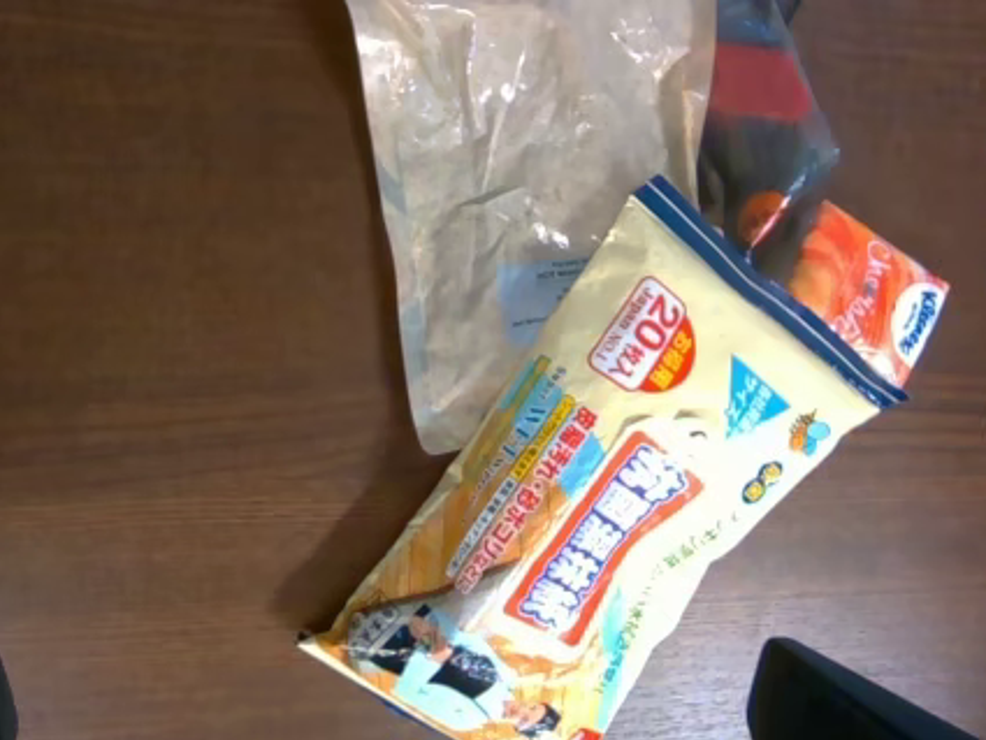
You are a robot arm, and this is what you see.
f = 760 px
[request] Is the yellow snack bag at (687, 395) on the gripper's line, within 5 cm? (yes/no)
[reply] no
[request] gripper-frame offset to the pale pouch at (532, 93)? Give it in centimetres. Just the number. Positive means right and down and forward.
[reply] +5.6, -5.8, +24.0
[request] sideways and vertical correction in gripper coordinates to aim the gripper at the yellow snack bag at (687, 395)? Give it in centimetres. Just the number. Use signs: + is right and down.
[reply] +11.0, +4.1
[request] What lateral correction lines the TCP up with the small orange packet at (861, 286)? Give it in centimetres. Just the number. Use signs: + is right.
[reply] +19.8
